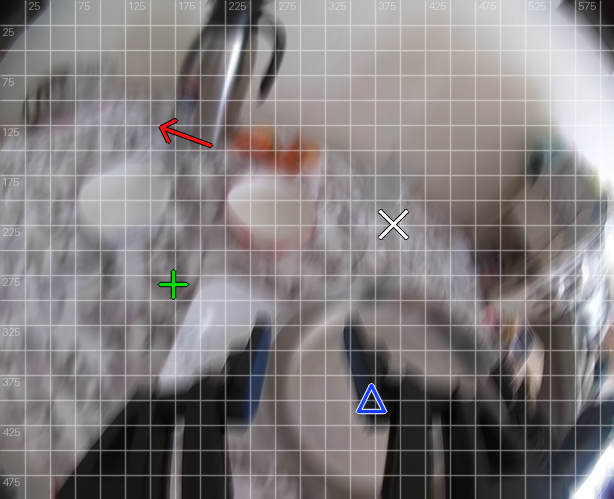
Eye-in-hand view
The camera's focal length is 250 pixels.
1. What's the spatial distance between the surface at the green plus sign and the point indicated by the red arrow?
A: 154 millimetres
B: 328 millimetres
B: 328 millimetres
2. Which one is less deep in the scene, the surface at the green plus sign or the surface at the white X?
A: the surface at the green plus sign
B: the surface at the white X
A: the surface at the green plus sign
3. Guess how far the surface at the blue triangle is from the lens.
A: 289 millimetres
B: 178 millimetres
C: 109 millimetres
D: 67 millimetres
D: 67 millimetres
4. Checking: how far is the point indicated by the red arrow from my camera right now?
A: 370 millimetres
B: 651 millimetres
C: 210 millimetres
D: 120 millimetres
A: 370 millimetres
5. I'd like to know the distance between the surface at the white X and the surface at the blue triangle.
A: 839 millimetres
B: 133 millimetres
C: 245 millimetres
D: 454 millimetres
D: 454 millimetres
